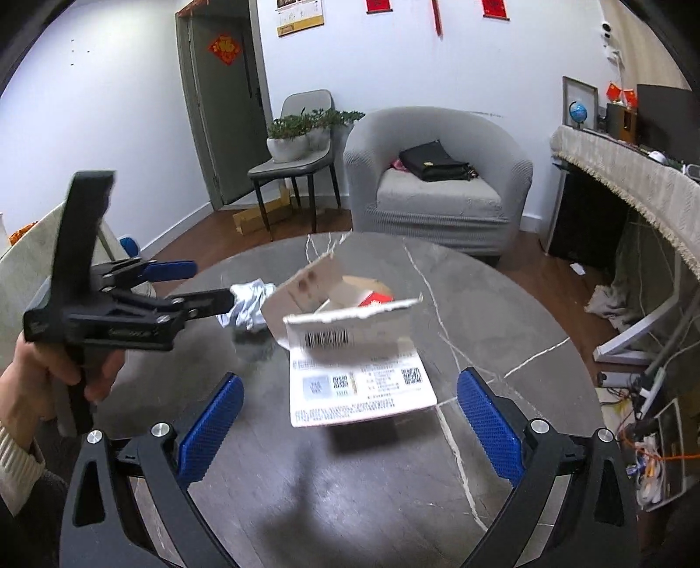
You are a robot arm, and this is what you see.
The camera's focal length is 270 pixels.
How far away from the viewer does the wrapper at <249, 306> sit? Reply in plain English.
The camera sees the wrapper at <249, 306> at a depth of 21.5 cm.
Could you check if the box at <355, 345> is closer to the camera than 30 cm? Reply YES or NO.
YES
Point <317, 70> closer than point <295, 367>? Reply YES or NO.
NO
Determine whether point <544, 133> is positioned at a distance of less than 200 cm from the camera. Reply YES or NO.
YES
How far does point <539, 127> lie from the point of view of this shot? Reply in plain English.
Point <539, 127> lies at roughly 95.7 cm from the camera.
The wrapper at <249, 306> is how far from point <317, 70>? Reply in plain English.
The distance from point <317, 70> to the wrapper at <249, 306> is 165.0 cm.
